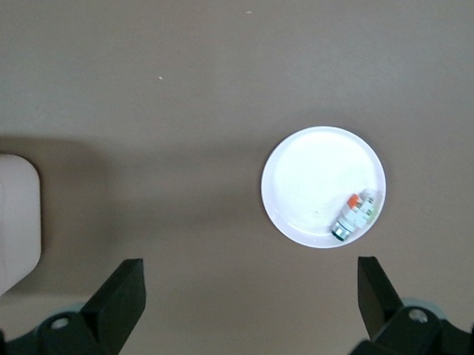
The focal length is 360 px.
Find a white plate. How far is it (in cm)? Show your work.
Position in the image: (323, 164)
Edges: (261, 187), (385, 187)
Span in the image = 385 − 261 = 124 px
Physical span ≈ 18.5 cm
Depth = focal length × physical span ÷ span in the image = 360 × 18.5 ÷ 124 = 53.7 cm
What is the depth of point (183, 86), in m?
0.56
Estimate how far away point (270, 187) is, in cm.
55.3
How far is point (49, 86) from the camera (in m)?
0.56
